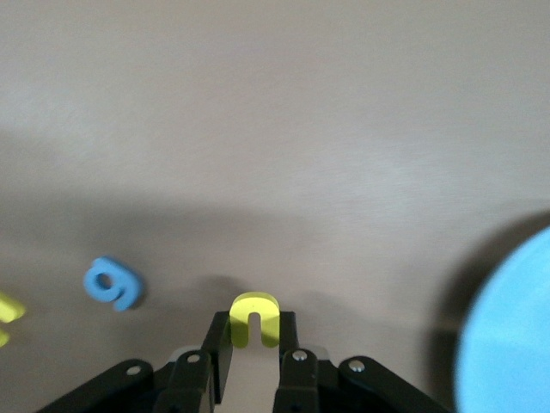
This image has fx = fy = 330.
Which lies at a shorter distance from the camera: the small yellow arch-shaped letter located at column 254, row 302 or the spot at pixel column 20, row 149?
The small yellow arch-shaped letter located at column 254, row 302.
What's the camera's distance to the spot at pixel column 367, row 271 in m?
0.21 m.
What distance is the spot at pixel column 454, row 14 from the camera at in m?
0.21 m.
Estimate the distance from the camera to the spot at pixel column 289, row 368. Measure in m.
0.11 m.
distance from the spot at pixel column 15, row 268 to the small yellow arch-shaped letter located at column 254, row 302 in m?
0.17 m.
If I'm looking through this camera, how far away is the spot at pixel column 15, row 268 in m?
0.21 m.
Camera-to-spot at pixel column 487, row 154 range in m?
0.21 m.
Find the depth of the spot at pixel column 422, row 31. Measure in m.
0.21 m.
